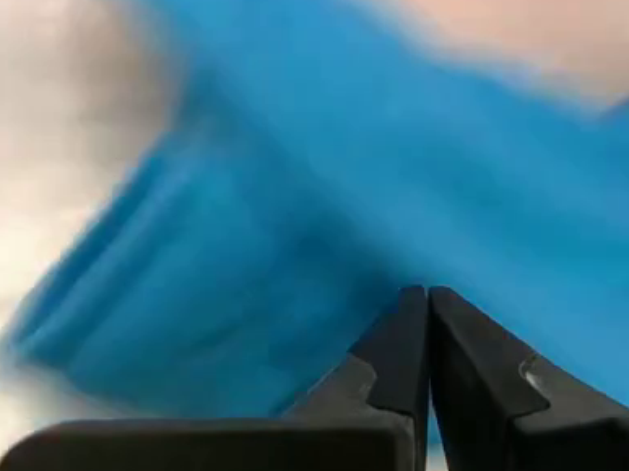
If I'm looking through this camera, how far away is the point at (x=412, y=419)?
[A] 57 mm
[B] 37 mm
A
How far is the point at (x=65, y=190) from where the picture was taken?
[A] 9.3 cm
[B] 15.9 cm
B
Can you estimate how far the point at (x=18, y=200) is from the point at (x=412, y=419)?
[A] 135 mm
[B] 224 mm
A
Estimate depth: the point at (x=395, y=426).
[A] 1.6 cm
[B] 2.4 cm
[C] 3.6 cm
C
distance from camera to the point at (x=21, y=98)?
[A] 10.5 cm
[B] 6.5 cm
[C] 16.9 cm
C
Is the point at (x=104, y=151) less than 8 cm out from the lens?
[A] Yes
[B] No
B
